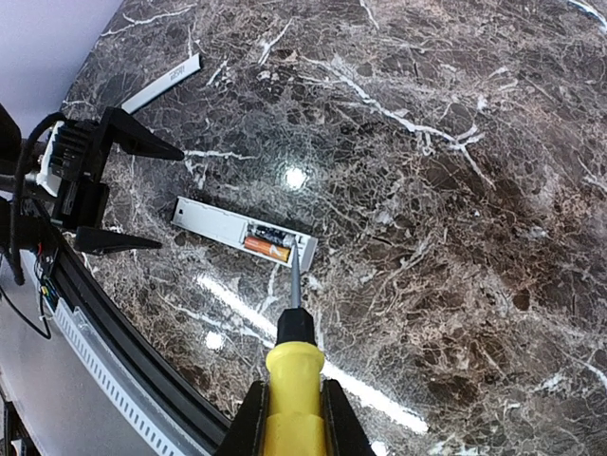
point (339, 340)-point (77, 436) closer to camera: Point (339, 340)
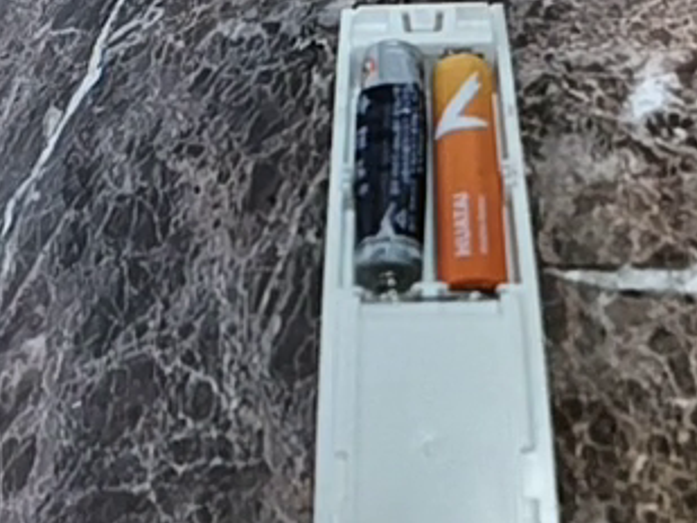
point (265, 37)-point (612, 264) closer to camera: Point (612, 264)
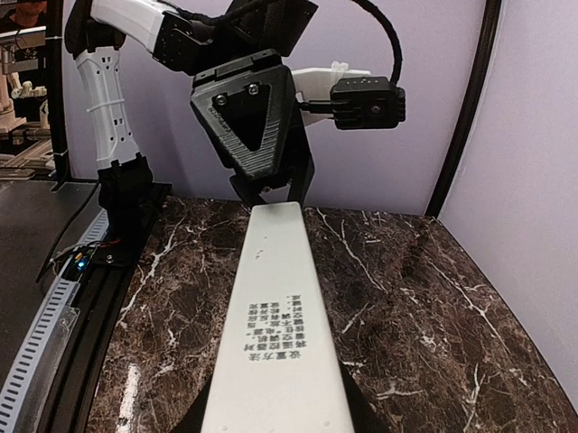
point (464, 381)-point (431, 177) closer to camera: Point (464, 381)
